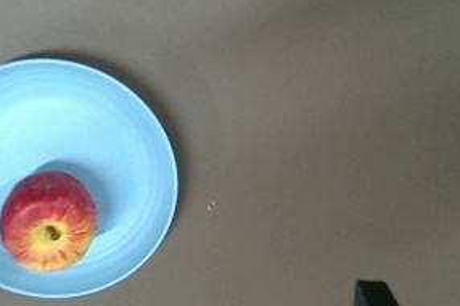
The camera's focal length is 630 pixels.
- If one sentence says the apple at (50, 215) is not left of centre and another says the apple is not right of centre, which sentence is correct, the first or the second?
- The second
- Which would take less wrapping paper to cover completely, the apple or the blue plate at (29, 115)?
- The apple
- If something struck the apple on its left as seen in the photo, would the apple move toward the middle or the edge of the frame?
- The middle
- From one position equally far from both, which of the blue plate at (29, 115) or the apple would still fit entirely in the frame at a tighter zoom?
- The apple
